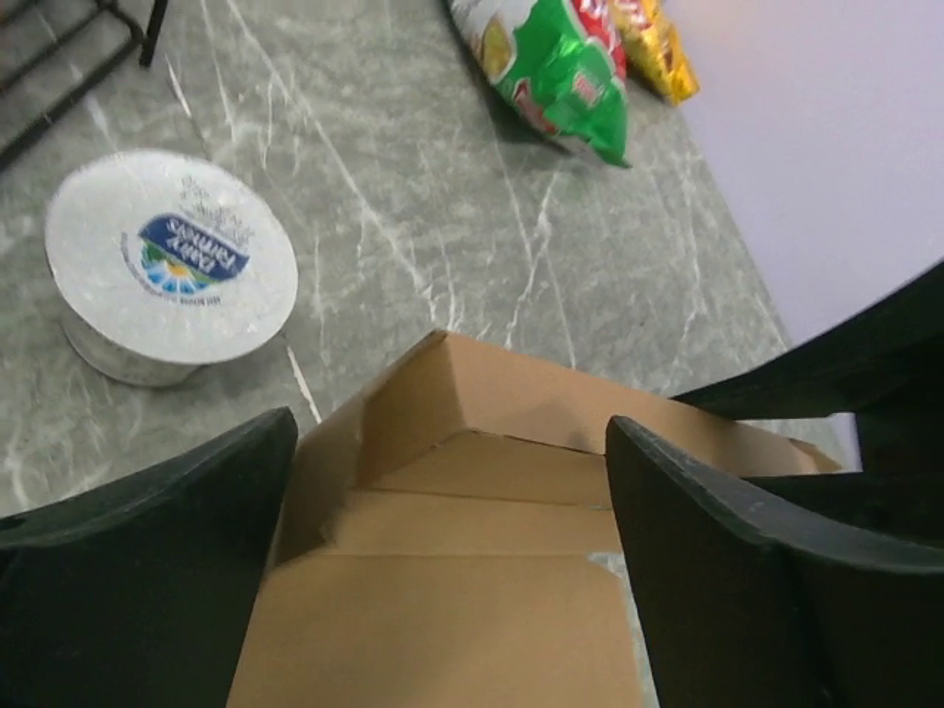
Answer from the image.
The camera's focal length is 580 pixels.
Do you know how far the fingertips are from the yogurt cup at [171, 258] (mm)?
106
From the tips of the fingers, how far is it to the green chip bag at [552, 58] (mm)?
288
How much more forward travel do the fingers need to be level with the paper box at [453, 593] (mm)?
7
